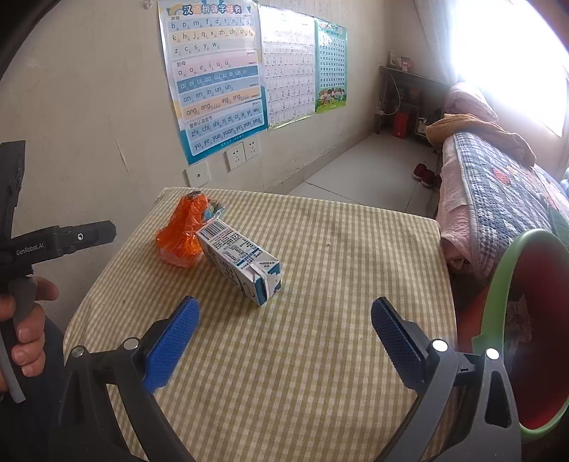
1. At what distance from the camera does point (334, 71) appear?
1002 mm
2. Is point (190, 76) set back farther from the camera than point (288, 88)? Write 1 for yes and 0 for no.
0
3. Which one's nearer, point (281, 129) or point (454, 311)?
Point (454, 311)
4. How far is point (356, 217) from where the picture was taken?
343 mm
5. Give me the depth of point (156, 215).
380 mm
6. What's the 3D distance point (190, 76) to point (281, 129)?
522 mm
